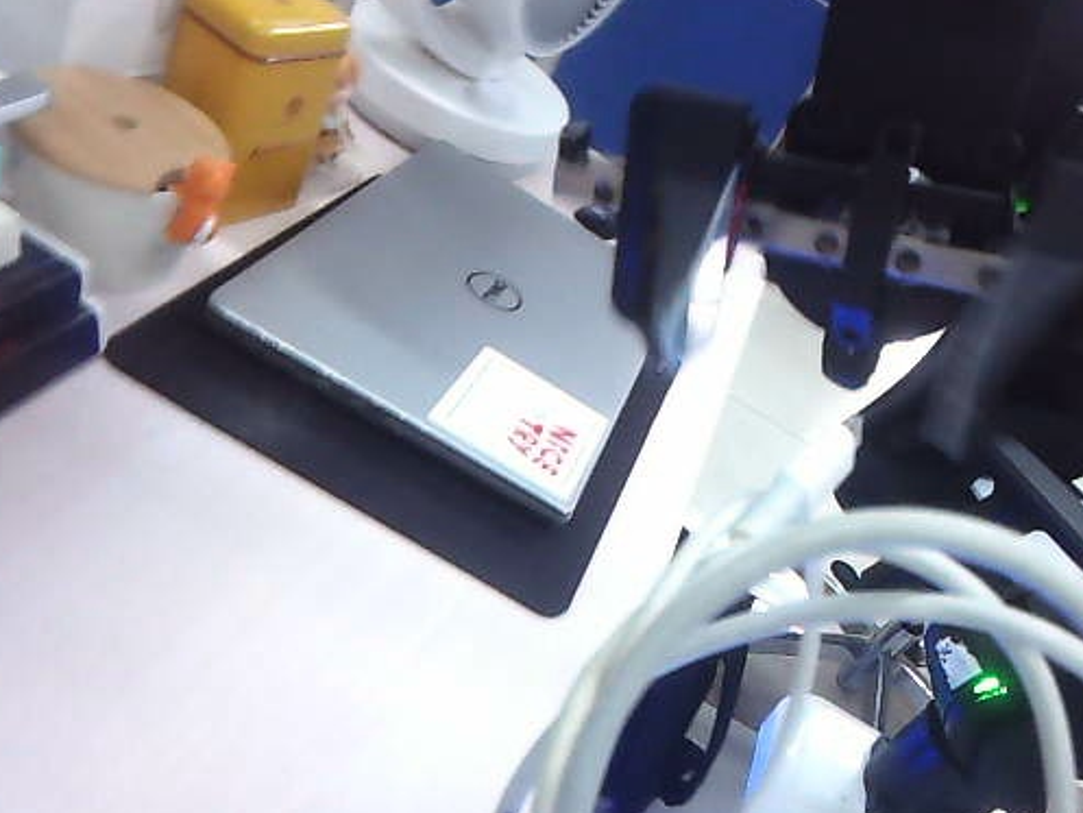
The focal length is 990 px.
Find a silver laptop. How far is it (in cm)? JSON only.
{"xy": [443, 299], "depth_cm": 64.3}
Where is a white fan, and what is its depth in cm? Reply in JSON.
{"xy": [447, 73], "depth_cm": 82.8}
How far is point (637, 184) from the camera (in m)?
0.24
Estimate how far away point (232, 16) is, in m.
0.53
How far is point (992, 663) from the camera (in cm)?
47.7
